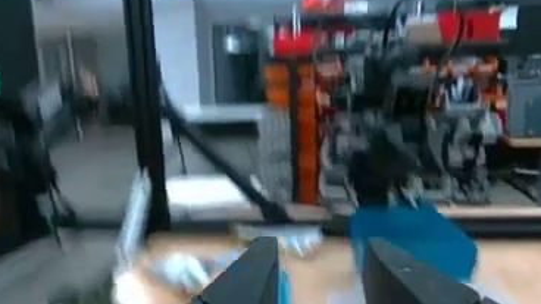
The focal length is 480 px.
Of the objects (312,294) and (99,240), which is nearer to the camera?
(312,294)

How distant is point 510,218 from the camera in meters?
0.759

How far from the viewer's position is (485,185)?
232.1cm

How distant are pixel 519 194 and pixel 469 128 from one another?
272.0 centimetres

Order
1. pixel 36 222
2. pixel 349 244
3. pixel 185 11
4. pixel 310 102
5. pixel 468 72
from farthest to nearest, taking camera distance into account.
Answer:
pixel 185 11 > pixel 310 102 > pixel 468 72 > pixel 36 222 > pixel 349 244

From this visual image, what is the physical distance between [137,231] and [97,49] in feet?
14.075

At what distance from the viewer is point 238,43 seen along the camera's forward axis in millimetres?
4690

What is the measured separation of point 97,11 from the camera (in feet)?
14.958

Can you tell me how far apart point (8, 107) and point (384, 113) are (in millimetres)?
545

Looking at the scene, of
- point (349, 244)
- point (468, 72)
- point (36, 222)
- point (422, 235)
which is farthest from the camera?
point (468, 72)

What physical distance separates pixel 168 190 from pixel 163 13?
423.3 centimetres

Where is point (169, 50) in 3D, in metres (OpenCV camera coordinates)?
(-0.987, -0.993, 4.740)

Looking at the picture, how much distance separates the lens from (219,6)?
466.5 centimetres

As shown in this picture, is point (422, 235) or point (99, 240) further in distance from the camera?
point (99, 240)

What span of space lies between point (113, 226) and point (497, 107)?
199.3 cm

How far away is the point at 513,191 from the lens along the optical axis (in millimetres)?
2960

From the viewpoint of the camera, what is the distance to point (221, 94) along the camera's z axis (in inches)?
188.05

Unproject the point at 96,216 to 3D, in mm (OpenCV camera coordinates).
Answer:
(-311, 116, 848)

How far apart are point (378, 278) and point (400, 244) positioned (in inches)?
23.23

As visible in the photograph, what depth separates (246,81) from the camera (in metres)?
4.737

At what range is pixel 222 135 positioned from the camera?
12.254ft

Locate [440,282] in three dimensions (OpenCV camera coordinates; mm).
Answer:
(29, 22, 80)

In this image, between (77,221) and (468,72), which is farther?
(468,72)
